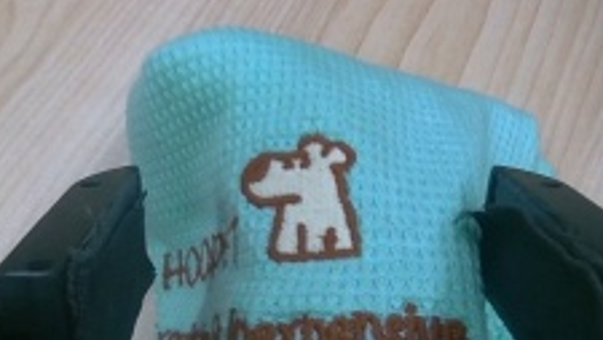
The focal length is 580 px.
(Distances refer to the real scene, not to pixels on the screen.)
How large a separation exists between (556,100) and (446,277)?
0.119 meters

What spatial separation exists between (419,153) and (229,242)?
0.126 ft

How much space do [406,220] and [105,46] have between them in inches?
5.03

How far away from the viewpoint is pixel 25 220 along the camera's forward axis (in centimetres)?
16.0

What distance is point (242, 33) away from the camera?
11.7 centimetres

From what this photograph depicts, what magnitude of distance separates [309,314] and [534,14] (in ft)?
0.502

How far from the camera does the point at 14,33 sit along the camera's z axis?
0.187 meters

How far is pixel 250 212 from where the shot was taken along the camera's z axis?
0.100 metres

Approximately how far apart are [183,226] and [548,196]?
2.40 inches

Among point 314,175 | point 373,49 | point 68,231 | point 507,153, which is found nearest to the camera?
point 68,231

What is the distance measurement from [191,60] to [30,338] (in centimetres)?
6.4

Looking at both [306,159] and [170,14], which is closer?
[306,159]

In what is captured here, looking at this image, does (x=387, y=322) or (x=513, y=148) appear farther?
(x=513, y=148)

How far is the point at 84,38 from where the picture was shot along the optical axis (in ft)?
0.615

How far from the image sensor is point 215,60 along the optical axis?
11.4 cm

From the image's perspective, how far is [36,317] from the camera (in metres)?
0.069

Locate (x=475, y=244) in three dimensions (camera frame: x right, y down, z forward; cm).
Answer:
(2.8, 1.2, 9.5)

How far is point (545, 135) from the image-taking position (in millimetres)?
180

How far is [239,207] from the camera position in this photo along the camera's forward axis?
0.100 meters

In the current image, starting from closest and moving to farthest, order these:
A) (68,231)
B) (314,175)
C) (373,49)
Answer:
1. (68,231)
2. (314,175)
3. (373,49)

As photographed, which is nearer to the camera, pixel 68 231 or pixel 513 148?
pixel 68 231

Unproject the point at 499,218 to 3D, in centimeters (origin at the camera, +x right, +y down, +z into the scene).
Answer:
(3.1, 0.8, 9.2)

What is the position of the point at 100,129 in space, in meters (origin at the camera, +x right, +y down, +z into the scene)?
(-0.061, -0.012, 0.174)
